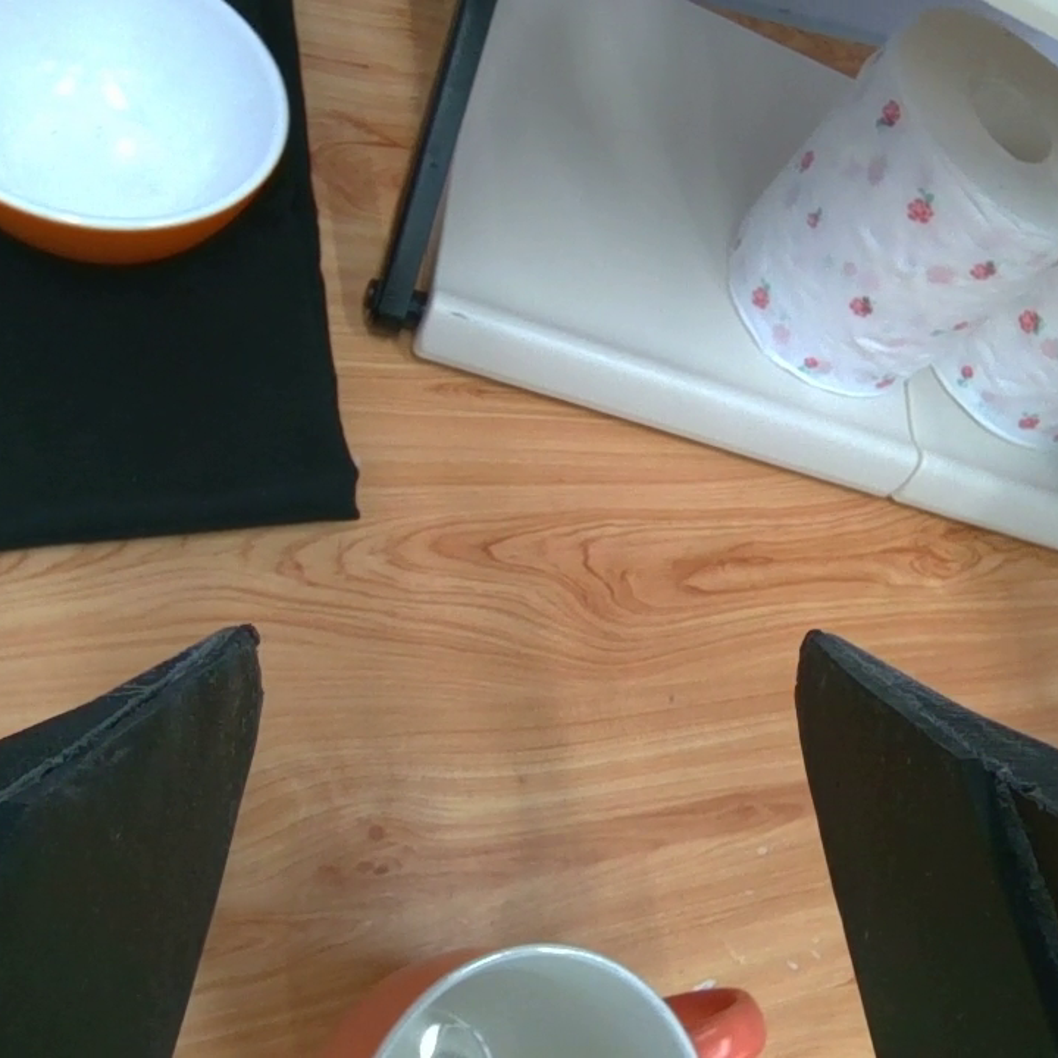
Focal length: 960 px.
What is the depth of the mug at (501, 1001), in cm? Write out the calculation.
Physical size ≈ 9.8 cm
Edges: (360, 1001), (753, 1001)
Size in the image = 753 - 360 = 393 px
Depth = focal length * physical size / size in the image = 960 * 9.8 / 393 = 23.9 cm
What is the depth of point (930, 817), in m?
0.101
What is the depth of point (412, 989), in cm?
21.4
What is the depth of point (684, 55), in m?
0.479
